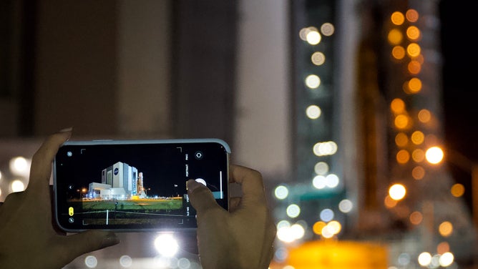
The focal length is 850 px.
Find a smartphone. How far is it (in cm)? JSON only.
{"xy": [136, 183], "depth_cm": 74.0}
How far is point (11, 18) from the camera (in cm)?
107.4
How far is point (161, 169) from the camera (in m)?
0.735
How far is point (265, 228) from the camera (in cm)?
61.6
